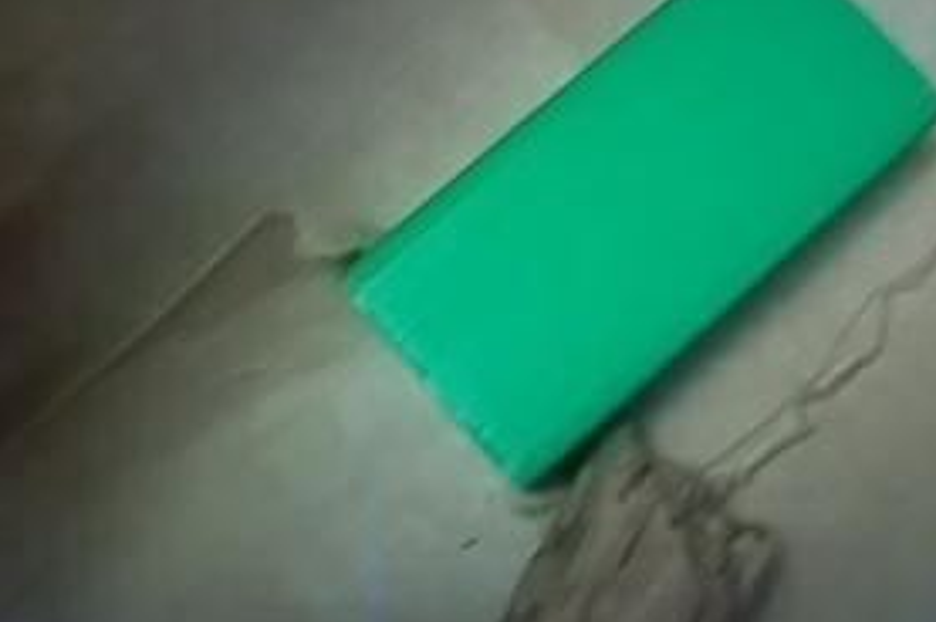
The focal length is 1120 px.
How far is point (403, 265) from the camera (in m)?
0.12
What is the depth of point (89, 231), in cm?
13.2
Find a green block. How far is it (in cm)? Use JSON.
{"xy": [606, 231], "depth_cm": 11.5}
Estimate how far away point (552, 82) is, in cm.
13.4
